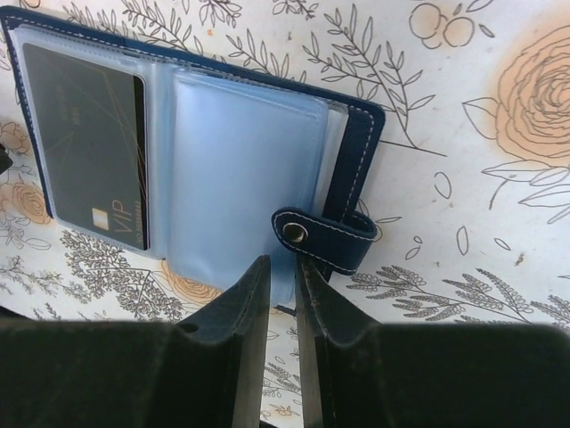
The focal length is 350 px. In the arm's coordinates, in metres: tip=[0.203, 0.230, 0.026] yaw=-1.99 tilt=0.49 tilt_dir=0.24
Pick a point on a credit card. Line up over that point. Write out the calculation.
Credit card: pixel (87, 102)
Going straight down, the gripper lands at: (283, 260)
Offset right in the picture: about -0.083 m
Offset up in the picture: about 0.063 m
Picture right, in the arm's axes = (cos(yaw), sin(yaw)) = (cos(-1.99), sin(-1.99)) = (-0.407, -0.913)
Picture up, in the arm's axes = (-sin(yaw), cos(yaw)) = (0.913, -0.407)
Move = offset right * picture right + offset up * picture up = -0.083 * (-0.407, -0.913) + 0.063 * (0.913, -0.407) = (0.091, 0.050) m
Target = tip + move = (0.203, 0.230) + (0.091, 0.050) = (0.294, 0.280) m
Length of the move = sqrt(0.091^2 + 0.050^2) = 0.104 m
Already lined up (within 0.02 m)? 0.104 >= 0.02, so no
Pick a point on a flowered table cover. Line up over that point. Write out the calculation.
Flowered table cover: pixel (466, 198)
Going straight down, the gripper lands at: (283, 260)
Offset right in the picture: about 0.066 m
Offset up in the picture: about 0.035 m
Picture right, in the arm's axes = (cos(yaw), sin(yaw)) = (cos(-1.99), sin(-1.99)) = (-0.407, -0.913)
Picture up, in the arm's axes = (-sin(yaw), cos(yaw)) = (0.913, -0.407)
Move = offset right * picture right + offset up * picture up = 0.066 * (-0.407, -0.913) + 0.035 * (0.913, -0.407) = (0.005, -0.075) m
Target = tip + move = (0.203, 0.230) + (0.005, -0.075) = (0.208, 0.155) m
Length of the move = sqrt(0.005^2 + (-0.075)^2) = 0.075 m
Already lined up (within 0.02 m)? 0.075 >= 0.02, so no
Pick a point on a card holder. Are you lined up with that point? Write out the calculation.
Card holder: pixel (230, 146)
Going straight down, the gripper lands at: (283, 260)
Offset right in the picture: about -0.022 m
Offset up in the picture: about 0.048 m
Picture right, in the arm's axes = (cos(yaw), sin(yaw)) = (cos(-1.99), sin(-1.99)) = (-0.407, -0.913)
Picture up, in the arm's axes = (-sin(yaw), cos(yaw)) = (0.913, -0.407)
Move = offset right * picture right + offset up * picture up = -0.022 * (-0.407, -0.913) + 0.048 * (0.913, -0.407) = (0.053, 0.001) m
Target = tip + move = (0.203, 0.230) + (0.053, 0.001) = (0.256, 0.231) m
Length of the move = sqrt(0.053^2 + 0.001^2) = 0.053 m
Lined up (within 0.02 m)? 0.053 >= 0.02, so no
